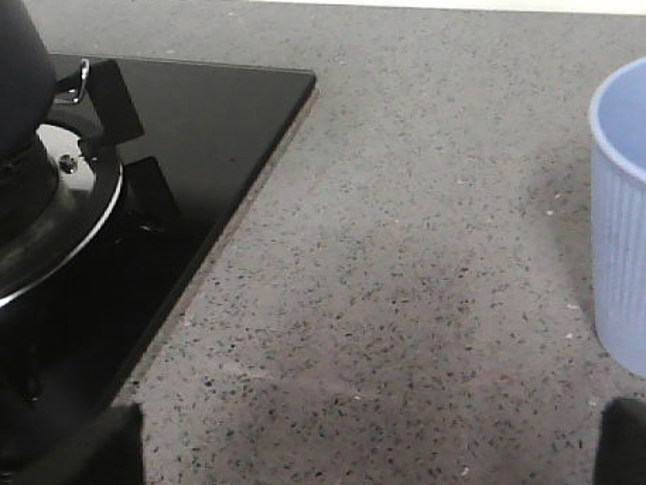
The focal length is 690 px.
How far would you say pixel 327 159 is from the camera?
406 millimetres

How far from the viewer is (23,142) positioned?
34.1 centimetres

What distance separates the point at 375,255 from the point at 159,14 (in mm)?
338

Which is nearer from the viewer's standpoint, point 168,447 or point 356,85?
point 168,447

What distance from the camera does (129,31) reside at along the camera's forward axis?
1.845ft

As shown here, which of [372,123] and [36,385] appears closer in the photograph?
[36,385]

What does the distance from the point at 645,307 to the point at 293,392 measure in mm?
143

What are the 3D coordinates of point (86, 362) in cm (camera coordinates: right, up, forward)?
(-10.4, -5.3, 31.6)

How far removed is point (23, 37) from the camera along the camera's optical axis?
33.5 cm

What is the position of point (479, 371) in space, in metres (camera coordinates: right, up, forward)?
(0.065, -0.054, 0.282)

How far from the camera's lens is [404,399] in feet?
0.917

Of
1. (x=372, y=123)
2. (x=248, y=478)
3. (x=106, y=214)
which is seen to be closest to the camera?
(x=248, y=478)

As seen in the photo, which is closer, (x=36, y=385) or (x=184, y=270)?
(x=36, y=385)

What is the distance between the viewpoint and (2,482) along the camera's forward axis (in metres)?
0.280

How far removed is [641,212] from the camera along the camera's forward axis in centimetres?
20.4

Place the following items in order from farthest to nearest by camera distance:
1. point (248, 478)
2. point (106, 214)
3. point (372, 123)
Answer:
point (372, 123) → point (106, 214) → point (248, 478)

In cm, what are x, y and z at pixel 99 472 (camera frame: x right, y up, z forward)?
(-2.9, -3.0, 9.4)

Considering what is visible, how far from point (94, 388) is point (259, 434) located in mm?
77

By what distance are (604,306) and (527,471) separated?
69mm

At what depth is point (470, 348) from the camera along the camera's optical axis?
291 mm

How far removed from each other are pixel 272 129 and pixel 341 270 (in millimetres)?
124

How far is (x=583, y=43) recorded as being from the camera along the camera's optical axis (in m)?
0.447

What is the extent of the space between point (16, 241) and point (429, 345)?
0.219 m
